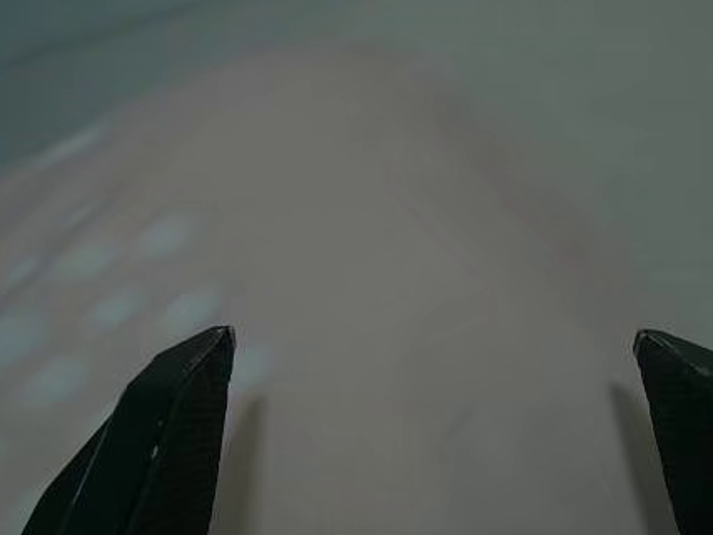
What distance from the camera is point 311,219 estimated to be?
180 millimetres

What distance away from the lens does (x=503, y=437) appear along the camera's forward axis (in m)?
0.122

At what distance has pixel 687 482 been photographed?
91 millimetres

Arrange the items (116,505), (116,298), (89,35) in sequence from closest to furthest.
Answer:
(116,505) < (116,298) < (89,35)

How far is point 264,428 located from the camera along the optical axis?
12.9cm

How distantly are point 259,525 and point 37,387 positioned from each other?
0.065 m

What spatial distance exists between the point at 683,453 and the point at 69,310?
0.140 meters

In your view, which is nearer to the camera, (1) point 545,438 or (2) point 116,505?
(2) point 116,505

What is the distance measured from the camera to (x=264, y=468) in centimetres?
12.4

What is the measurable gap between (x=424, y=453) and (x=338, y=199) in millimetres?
87

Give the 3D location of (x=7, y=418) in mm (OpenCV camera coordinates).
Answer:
(-73, 31, 145)

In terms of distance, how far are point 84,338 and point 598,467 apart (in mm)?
115

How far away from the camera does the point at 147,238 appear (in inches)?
7.26

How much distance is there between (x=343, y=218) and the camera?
0.592 feet

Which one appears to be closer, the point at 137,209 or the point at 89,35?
the point at 137,209

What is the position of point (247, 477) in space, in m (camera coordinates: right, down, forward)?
(-0.019, 0.038, 0.124)

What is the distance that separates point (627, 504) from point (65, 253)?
0.498ft

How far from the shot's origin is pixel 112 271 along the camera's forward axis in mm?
177

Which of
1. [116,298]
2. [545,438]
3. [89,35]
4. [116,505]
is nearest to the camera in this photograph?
[116,505]

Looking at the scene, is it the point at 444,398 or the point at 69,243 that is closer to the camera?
the point at 444,398

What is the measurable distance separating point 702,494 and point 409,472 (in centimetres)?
4.8

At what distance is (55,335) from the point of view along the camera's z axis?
6.44 inches

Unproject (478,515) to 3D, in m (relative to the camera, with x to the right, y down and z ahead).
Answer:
(0.020, 0.041, 0.112)
